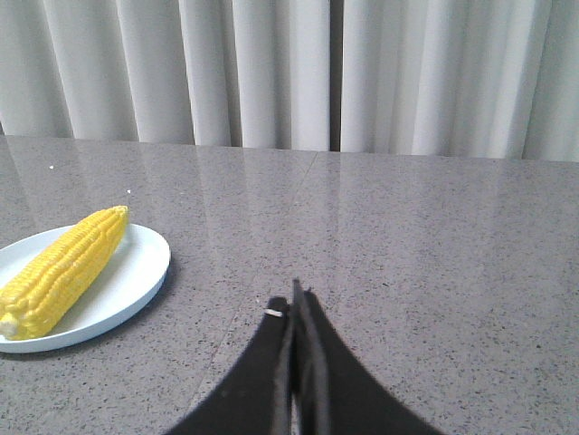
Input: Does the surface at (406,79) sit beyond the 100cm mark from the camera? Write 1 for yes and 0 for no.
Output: 0
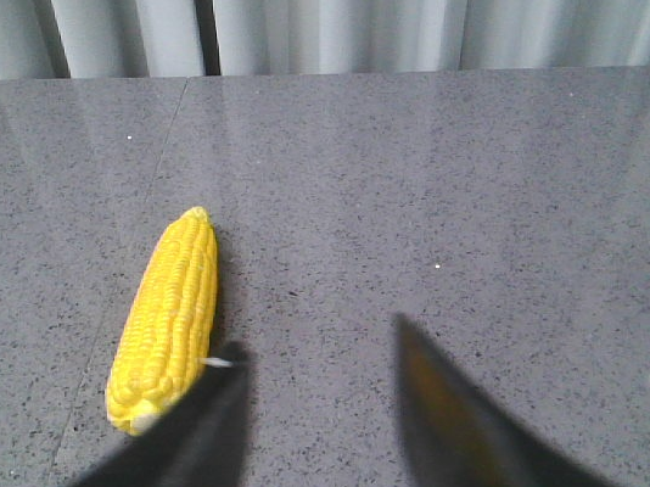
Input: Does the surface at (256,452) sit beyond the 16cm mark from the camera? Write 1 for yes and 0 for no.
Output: 0
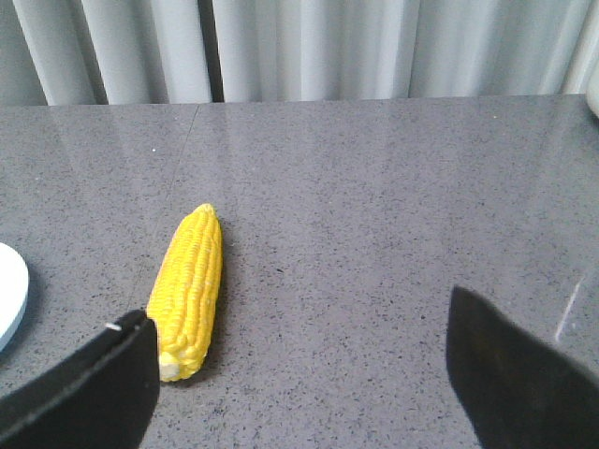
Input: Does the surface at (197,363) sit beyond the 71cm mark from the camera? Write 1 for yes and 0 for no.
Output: 0
